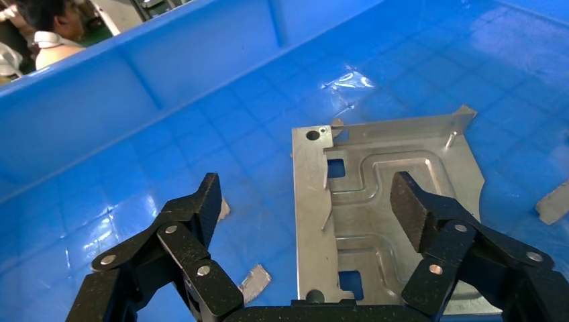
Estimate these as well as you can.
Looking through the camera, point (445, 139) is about 198 millimetres away.
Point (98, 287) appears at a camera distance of 84 millimetres.
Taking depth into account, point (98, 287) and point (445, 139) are 206 millimetres apart.
